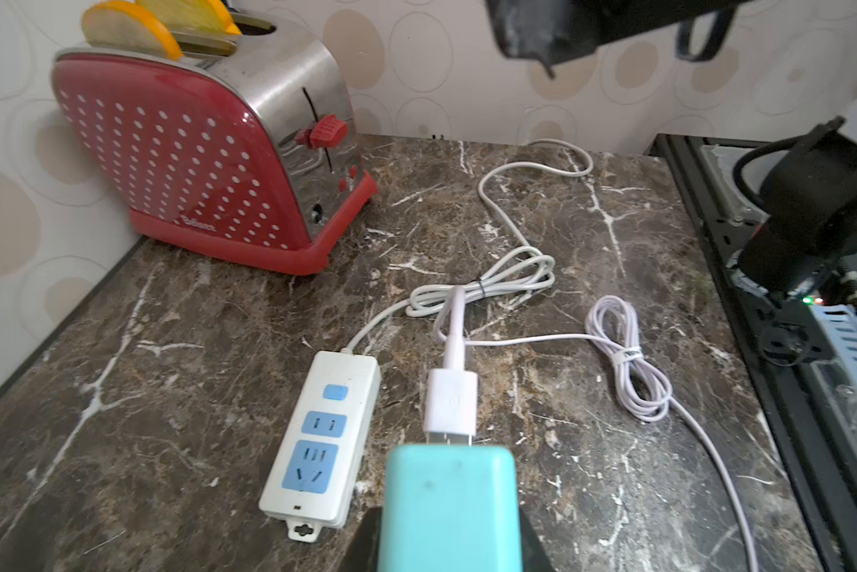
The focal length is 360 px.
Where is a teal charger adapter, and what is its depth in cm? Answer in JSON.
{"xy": [449, 562], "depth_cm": 6.3}
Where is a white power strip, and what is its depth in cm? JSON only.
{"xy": [310, 484], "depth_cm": 26.3}
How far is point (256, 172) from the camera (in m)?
0.326
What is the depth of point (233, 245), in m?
0.405
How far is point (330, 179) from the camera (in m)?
0.404
